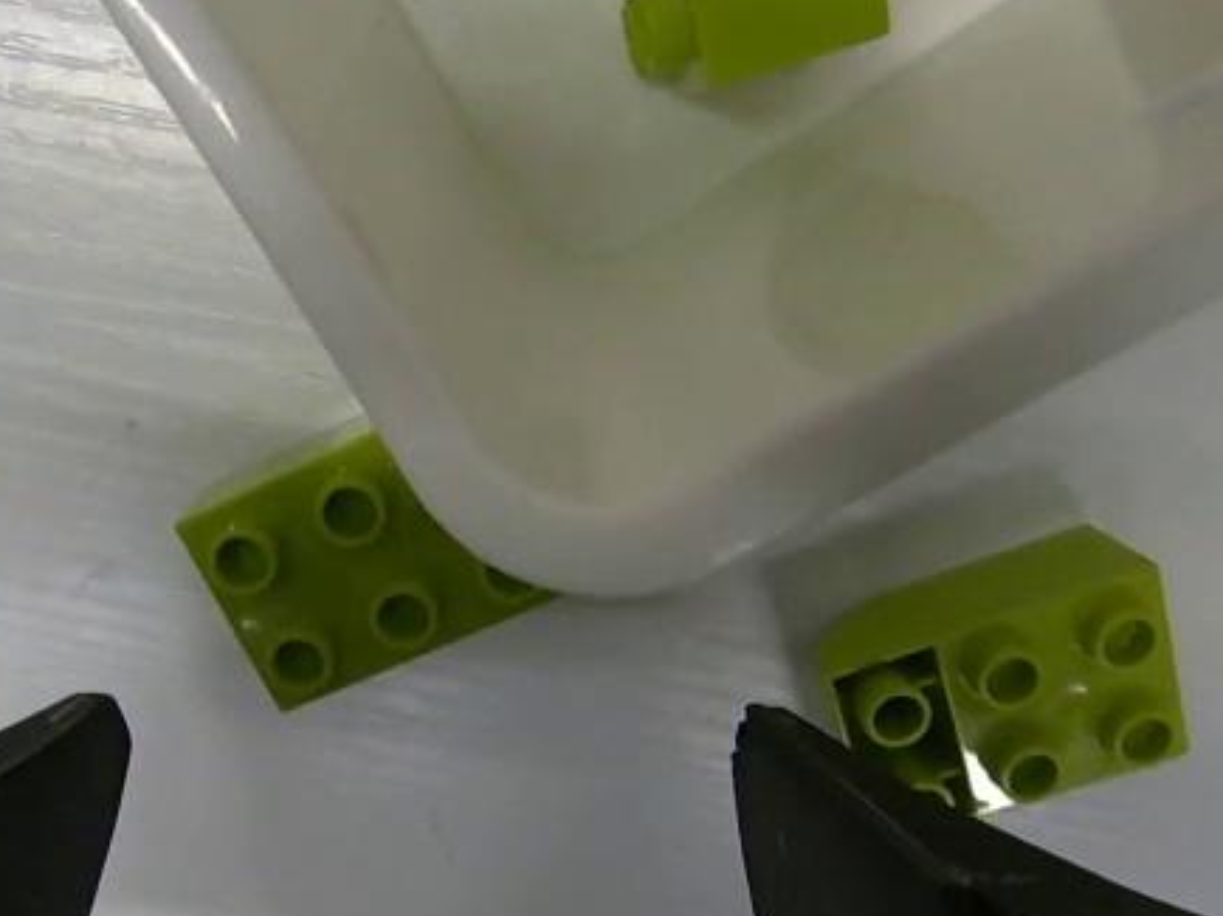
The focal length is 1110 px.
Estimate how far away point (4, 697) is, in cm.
17.8
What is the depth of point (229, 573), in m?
0.149
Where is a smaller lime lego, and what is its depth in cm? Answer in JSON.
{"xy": [1013, 680], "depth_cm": 15.3}
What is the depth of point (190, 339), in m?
0.157
